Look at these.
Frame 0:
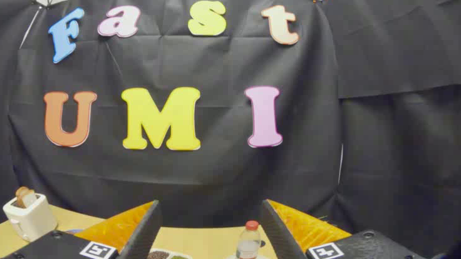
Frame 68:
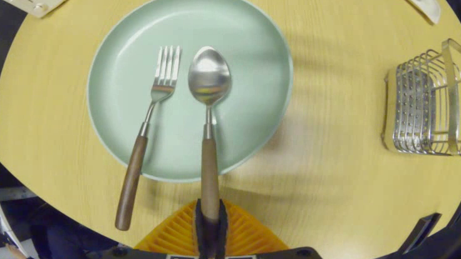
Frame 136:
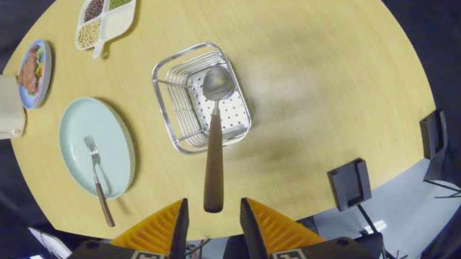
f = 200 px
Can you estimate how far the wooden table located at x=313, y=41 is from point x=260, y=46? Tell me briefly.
Just about 79 millimetres.
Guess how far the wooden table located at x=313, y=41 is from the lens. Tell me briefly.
Looks like 242 millimetres.
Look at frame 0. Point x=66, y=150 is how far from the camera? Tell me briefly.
Maybe 691 millimetres.
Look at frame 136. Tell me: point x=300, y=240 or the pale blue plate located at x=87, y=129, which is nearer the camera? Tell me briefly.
Point x=300, y=240 is nearer the lens.
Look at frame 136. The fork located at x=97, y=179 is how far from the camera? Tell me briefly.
The camera is 309 millimetres from the fork located at x=97, y=179.
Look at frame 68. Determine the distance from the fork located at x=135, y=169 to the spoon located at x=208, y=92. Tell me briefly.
It comes to 98 millimetres.
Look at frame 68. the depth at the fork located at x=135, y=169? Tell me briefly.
The fork located at x=135, y=169 sits about 150 millimetres away.
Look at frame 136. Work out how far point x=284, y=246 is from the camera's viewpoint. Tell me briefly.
It's about 80 millimetres away.
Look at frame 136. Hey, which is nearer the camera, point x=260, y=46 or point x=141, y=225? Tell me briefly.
The closer one is point x=141, y=225.
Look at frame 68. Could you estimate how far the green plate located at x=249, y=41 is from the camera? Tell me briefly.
Approximately 176 millimetres.
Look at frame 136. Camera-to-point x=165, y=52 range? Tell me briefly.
About 279 millimetres from the camera.
